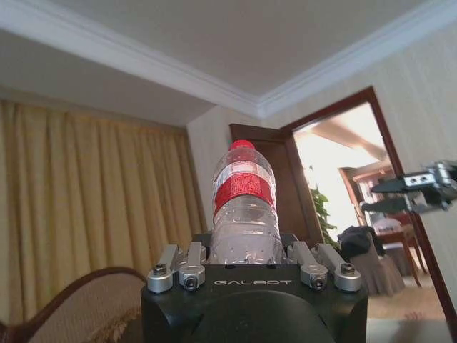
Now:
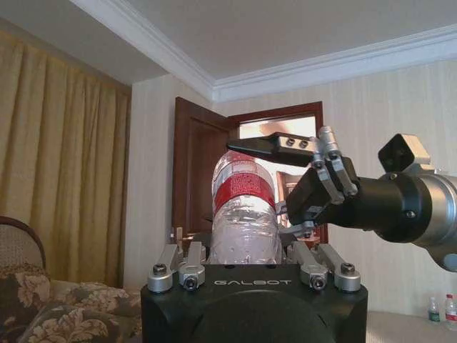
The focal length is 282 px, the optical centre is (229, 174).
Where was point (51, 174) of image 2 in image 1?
[139, 222]
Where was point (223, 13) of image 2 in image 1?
[253, 36]
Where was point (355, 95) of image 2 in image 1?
[408, 68]
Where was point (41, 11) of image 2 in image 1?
[106, 89]
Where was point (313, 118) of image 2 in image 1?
[367, 105]
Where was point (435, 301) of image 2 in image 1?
out of view
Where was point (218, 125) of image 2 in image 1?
[273, 138]
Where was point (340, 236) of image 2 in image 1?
[436, 217]
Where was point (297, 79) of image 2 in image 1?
[339, 72]
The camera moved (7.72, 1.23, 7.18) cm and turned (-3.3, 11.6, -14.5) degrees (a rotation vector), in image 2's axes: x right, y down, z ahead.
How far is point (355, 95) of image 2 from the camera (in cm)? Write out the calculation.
In image 1: (408, 68)
Lens distortion: small
With the camera's turn undone = (408, 68) rotated by (3.3, -11.6, 14.5) degrees = (359, 99)
Disparity in x = 359 - 355 = 4 px, too small to triangulate
Depth ~ 235.7 cm
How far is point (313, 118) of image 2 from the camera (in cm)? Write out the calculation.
In image 1: (367, 105)
Lens distortion: small
With the camera's turn undone = (367, 105) rotated by (3.3, -11.6, 14.5) degrees = (317, 121)
Disparity in x = 317 - 313 = 4 px, too small to triangulate
Depth ~ 256.3 cm
